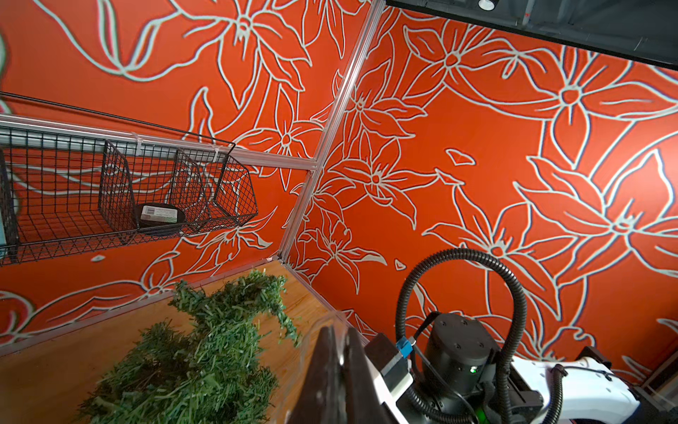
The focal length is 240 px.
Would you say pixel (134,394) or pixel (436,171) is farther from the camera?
Pixel (436,171) is deeper.
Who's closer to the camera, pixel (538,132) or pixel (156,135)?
Closer: pixel (156,135)
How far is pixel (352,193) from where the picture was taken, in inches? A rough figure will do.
The camera is 34 in from pixel (352,193).
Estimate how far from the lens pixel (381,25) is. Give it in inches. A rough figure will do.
Pixel (381,25) sits about 30 in away.
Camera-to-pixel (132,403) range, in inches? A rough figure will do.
9 in from the camera.
